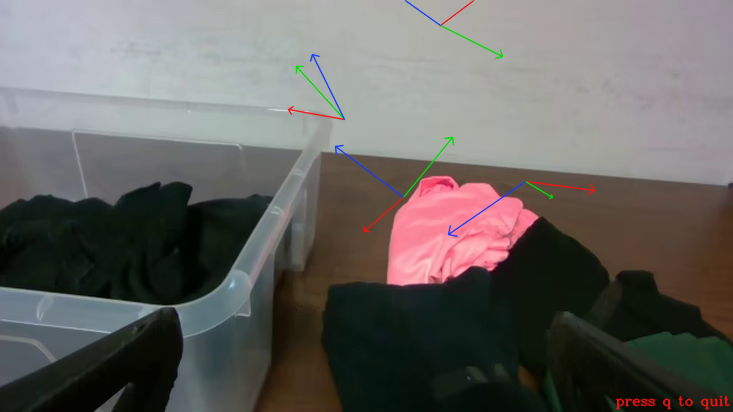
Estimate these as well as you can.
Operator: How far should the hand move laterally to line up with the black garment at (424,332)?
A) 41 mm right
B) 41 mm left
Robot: A
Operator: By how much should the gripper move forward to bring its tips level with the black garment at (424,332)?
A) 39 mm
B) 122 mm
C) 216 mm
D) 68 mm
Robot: B
